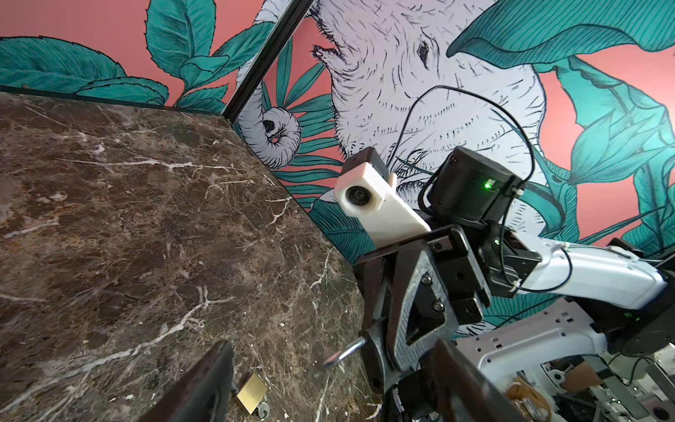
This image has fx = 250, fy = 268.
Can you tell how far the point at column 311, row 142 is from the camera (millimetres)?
Depth: 751 mm.
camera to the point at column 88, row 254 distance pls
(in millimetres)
280 mm or so.
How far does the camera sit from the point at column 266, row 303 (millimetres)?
420 mm.
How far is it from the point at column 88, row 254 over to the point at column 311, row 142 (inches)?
I get 22.3 in.
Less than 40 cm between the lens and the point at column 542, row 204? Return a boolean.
false
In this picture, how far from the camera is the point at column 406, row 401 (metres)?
Somewhere near 0.466 m.
